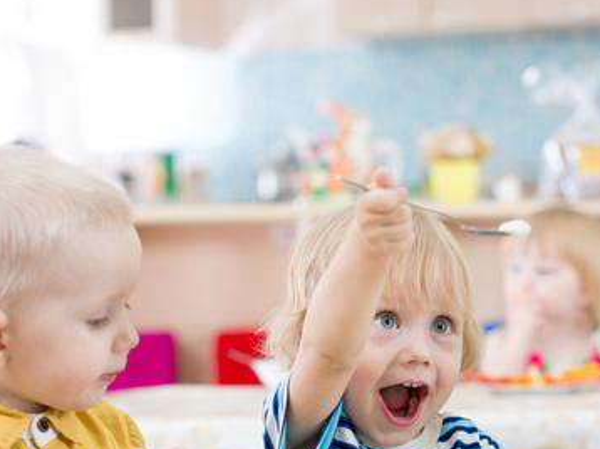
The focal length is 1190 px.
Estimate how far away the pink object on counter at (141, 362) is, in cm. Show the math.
Endpoints: (114, 379), (177, 379)
Real size ≈ 24.0 cm
Size in pixels = 177 − 114 = 63 px
Distance = focal length × real size / size in pixels = 1190 × 24.0 / 63 = 453.3 cm
